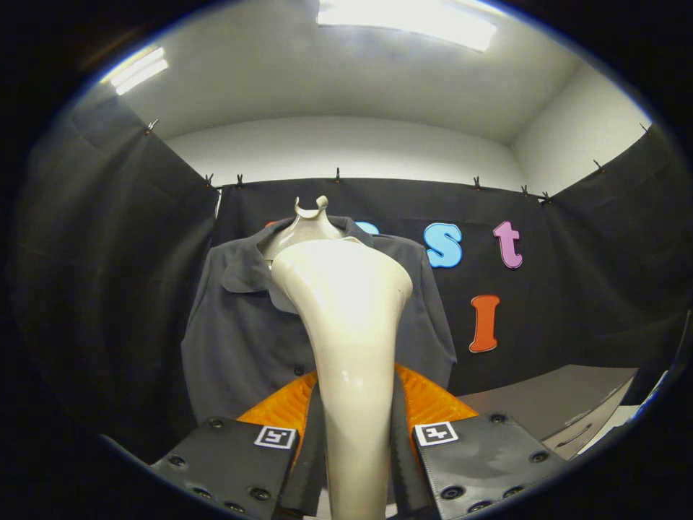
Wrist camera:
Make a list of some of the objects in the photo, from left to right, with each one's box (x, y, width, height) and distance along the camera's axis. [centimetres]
- dark gray jacket: [181, 217, 275, 204]; 32.8 cm
- black curtain: [214, 178, 368, 217]; 97.9 cm
- blue letter s: [424, 223, 39, 45]; 113.5 cm
- orange letter I: [469, 295, 31, 58]; 99.2 cm

